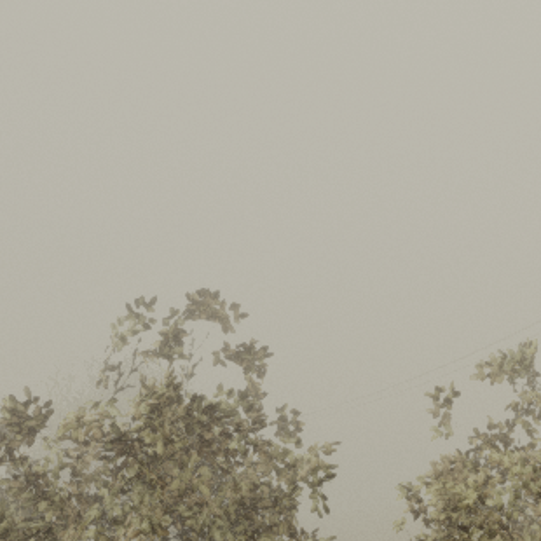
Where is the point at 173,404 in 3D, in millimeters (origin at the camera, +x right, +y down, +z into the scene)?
(-1124, 1651, 6501)

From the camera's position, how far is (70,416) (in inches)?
232

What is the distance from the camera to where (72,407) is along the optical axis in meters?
29.9

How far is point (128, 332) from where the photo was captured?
778 centimetres

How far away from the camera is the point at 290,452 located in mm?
6648

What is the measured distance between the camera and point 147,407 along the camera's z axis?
221 inches

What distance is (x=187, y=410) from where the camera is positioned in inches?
241

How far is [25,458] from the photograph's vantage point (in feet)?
21.9
